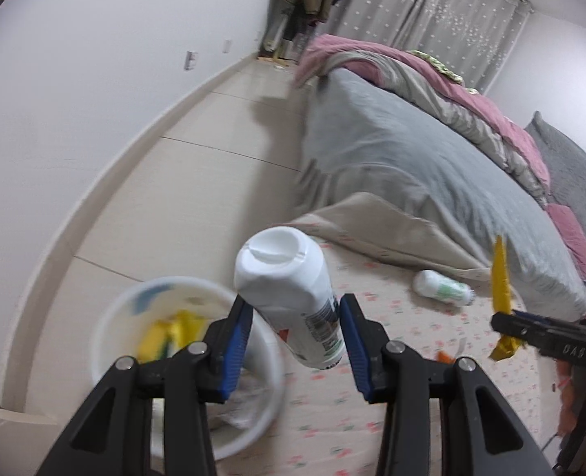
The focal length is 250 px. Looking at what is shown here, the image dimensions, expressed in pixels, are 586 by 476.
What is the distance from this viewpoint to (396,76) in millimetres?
749

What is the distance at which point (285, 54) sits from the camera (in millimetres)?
2089

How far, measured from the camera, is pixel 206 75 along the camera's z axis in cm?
104.2

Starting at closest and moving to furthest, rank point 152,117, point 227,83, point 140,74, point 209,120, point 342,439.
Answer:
point 342,439
point 140,74
point 152,117
point 209,120
point 227,83

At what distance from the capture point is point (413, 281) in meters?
0.329

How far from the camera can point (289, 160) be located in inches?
38.75

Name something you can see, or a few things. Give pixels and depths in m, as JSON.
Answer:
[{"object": "white yogurt-drink bottle", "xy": [291, 295], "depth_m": 0.088}]

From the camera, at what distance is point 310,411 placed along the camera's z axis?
0.618 ft

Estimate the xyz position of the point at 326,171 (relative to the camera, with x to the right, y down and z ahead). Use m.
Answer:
(0.062, -0.125, 0.458)

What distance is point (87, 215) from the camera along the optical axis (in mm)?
500

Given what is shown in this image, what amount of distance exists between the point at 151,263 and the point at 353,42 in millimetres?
1179

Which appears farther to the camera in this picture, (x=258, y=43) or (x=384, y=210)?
(x=258, y=43)

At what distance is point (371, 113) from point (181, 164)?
65.4 cm

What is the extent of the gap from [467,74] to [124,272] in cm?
345.1

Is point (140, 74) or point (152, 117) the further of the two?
point (152, 117)

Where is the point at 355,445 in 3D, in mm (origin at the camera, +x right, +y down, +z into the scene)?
(59, 199, 174)

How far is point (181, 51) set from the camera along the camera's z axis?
0.686 meters

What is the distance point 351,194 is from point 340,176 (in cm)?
5.9
